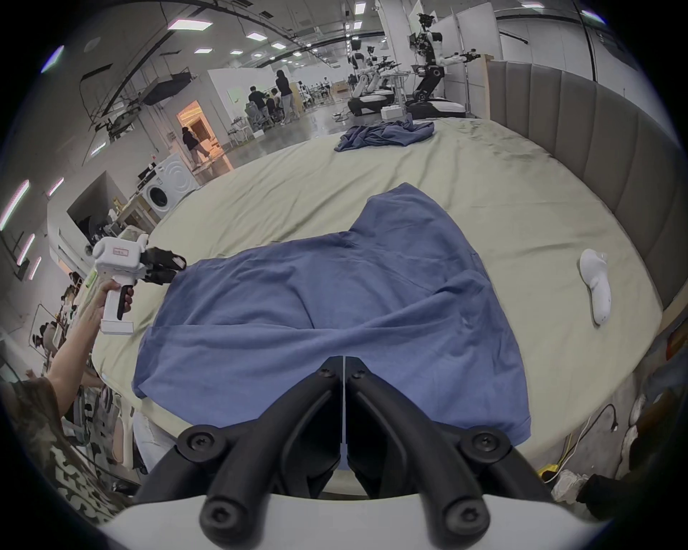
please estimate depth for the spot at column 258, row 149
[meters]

Depth: 3.589 meters.

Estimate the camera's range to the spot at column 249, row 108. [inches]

The spot at column 249, row 108 sits about 167.2 inches away.

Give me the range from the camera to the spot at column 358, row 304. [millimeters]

The camera is 248 millimeters from the spot at column 358, row 304.

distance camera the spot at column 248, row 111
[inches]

Approximately 170.2 inches.

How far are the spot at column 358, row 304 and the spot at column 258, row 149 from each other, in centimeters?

The distance is about 469.6 centimeters.

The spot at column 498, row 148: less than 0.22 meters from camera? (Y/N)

N

